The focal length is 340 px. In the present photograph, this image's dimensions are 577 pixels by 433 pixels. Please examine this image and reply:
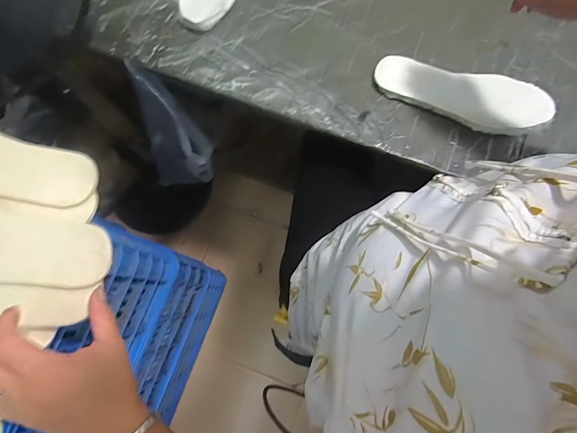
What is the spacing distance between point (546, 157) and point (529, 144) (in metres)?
0.253

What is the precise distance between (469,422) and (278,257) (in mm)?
1101

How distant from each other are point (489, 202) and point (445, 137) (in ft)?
0.999

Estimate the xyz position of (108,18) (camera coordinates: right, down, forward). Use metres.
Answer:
(-0.313, -0.343, 0.588)

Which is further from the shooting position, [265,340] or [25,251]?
[265,340]

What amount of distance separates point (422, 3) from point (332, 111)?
271 millimetres

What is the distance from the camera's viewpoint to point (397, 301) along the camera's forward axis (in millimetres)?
231

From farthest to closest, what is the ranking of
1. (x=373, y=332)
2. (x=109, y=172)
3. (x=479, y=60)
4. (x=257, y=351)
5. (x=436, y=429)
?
(x=257, y=351)
(x=109, y=172)
(x=479, y=60)
(x=373, y=332)
(x=436, y=429)

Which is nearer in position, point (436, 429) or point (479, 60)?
point (436, 429)

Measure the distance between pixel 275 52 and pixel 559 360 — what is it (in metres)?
0.545

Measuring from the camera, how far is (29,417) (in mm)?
265

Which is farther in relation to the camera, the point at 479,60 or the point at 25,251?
the point at 479,60

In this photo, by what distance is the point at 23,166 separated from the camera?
386 mm

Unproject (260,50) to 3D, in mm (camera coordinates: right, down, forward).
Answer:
(-47, -273, 558)

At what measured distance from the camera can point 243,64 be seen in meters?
0.554

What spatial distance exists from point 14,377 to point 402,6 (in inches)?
28.52

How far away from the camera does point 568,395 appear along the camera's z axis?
0.137 m

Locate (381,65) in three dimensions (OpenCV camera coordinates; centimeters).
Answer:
(14.6, -23.5, 52.8)

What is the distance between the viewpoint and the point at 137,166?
1099mm

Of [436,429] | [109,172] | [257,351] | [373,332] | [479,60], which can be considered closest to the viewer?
[436,429]

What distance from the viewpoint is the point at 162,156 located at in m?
0.833

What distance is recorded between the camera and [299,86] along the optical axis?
0.541 m

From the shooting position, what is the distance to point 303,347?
433 millimetres
